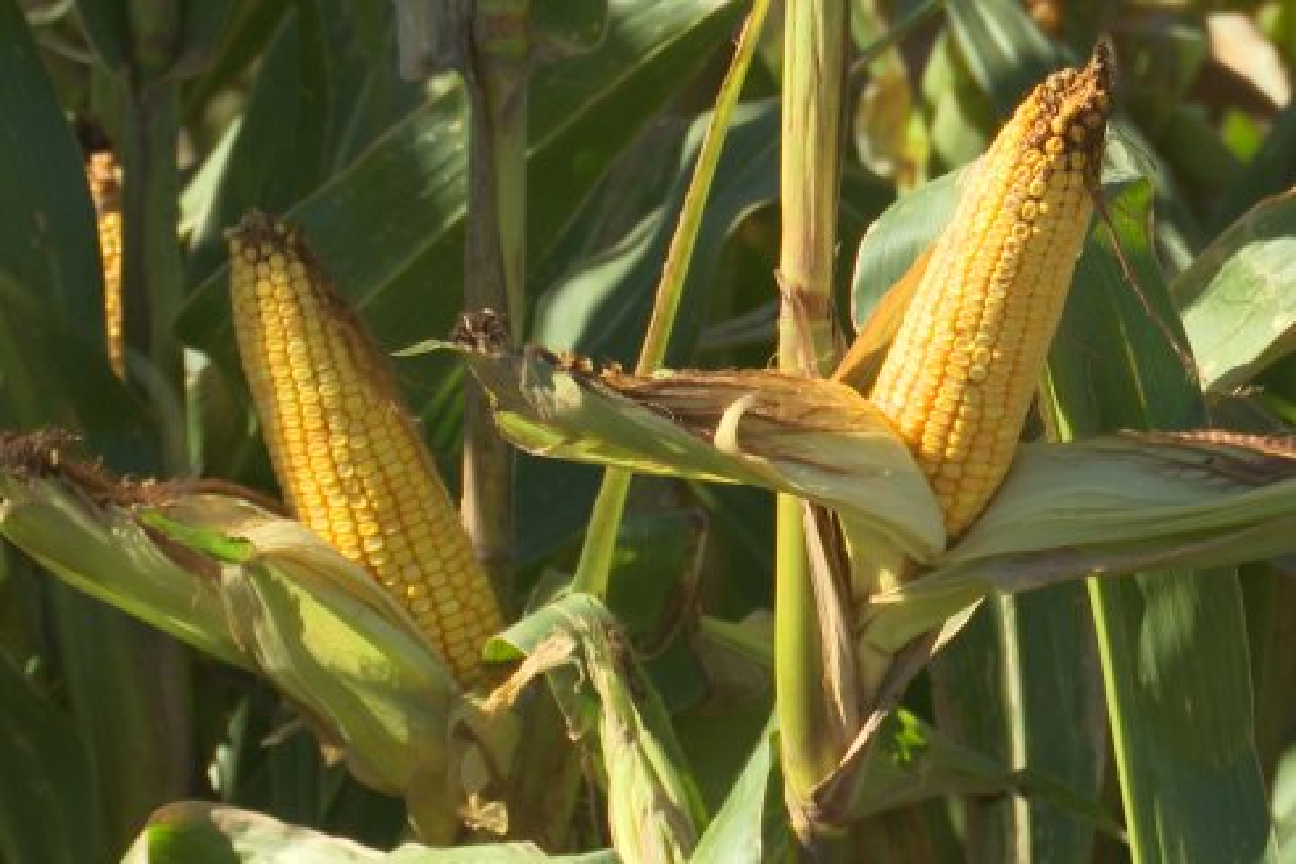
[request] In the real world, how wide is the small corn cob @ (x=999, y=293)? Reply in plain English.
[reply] 0.05 meters wide.
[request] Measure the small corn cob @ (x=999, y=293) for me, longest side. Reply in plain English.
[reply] It comes to about 0.17 meters.
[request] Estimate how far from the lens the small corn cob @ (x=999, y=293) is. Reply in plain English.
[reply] The camera is 1.37 meters from the small corn cob @ (x=999, y=293).
